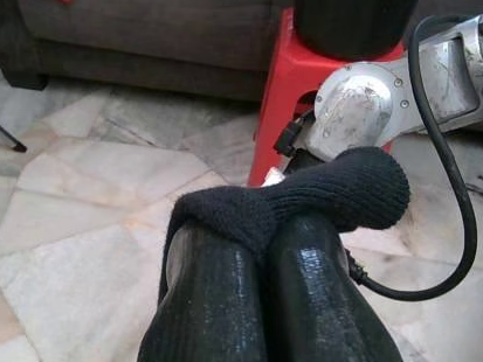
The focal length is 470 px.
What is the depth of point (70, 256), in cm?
111.7
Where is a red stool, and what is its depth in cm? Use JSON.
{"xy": [306, 74], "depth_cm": 94.6}
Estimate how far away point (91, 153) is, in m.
1.367
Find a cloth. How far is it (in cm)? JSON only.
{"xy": [306, 196], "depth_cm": 8.7}
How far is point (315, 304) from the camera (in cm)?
6.4
